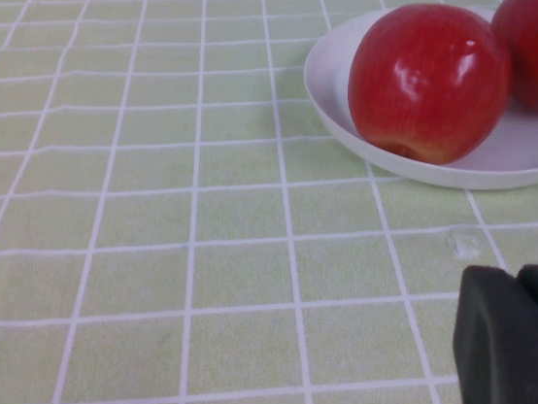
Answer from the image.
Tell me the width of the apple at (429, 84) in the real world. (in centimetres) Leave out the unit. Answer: 8
